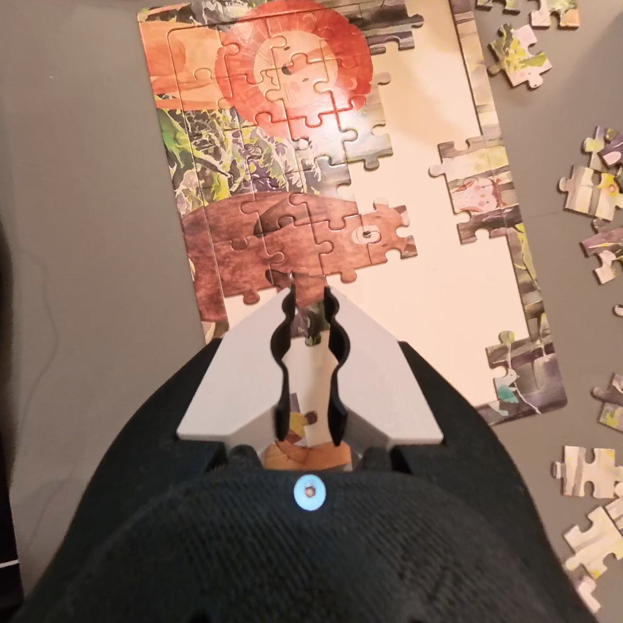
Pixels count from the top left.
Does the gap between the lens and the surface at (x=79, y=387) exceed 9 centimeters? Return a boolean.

true

